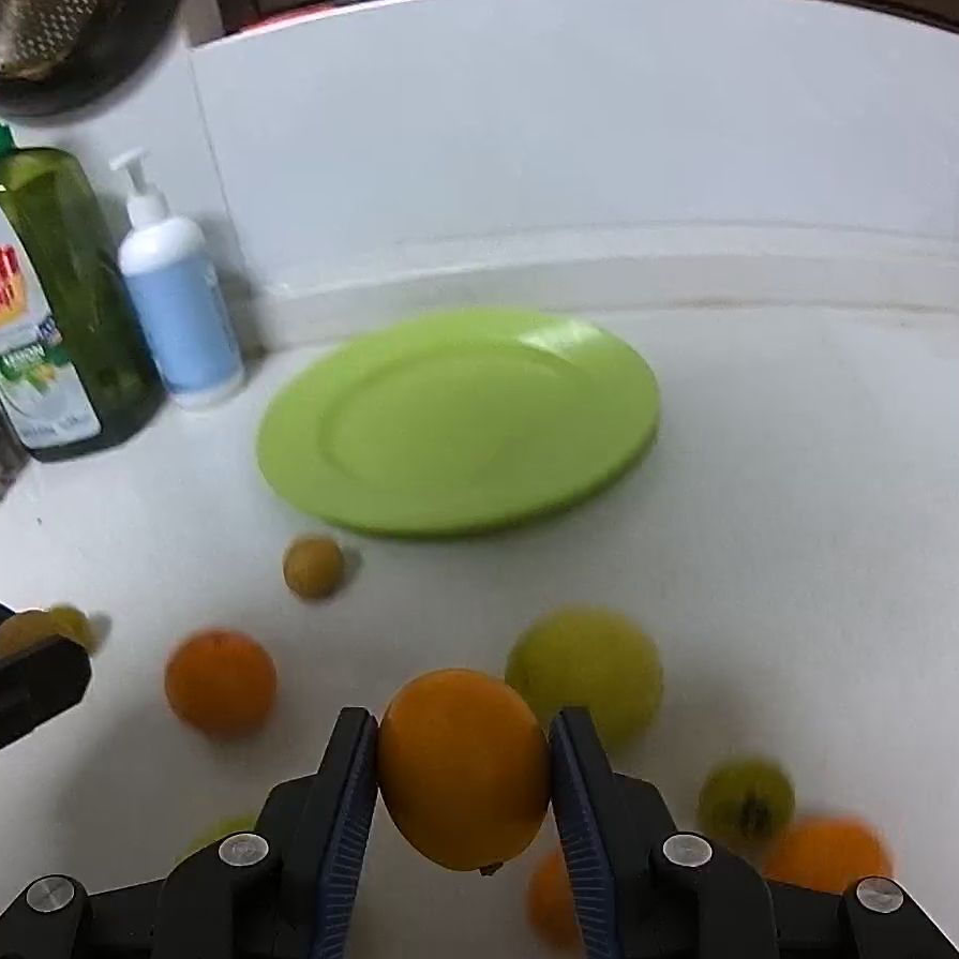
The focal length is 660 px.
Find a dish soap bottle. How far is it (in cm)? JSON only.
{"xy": [21, 233], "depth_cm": 30.3}
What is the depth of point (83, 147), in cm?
37.1
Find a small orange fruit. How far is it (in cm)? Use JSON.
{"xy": [462, 755], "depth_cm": 10.4}
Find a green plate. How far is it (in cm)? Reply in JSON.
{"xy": [455, 422], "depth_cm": 36.3}
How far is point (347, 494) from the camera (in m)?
0.31
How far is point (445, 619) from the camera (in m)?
0.27
